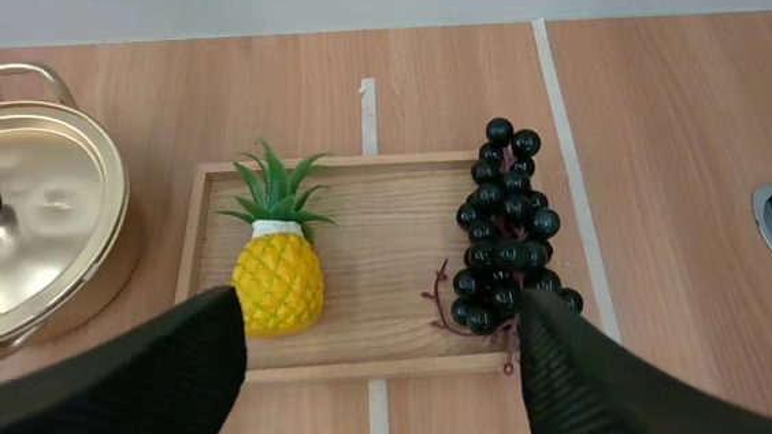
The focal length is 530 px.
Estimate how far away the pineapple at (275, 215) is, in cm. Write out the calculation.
Actual size: about 12.2 cm
Opposite edges: (270, 146), (286, 333)
Size in pixels = sqrt((286 - 270)^2 + (333 - 146)^2) = 188 px
Depth = focal length * actual size / size in pixels = 530 * 12.2 / 188 = 34.4 cm
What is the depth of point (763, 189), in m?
0.43
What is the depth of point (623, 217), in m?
0.41
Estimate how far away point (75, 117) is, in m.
0.36
